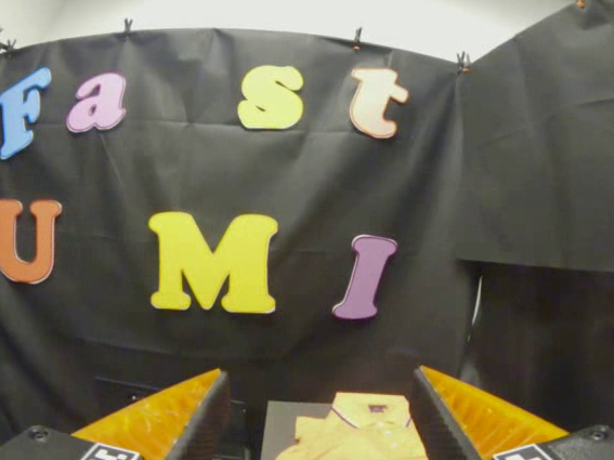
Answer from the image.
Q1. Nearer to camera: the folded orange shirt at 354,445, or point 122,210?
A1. folded orange shirt at 354,445

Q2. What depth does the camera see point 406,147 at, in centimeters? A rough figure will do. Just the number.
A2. 103

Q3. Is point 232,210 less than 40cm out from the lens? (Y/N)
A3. N

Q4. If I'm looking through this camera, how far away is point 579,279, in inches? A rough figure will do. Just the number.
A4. 24

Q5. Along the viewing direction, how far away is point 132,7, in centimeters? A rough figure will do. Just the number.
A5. 92

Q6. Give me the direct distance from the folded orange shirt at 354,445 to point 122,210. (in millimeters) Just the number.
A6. 890

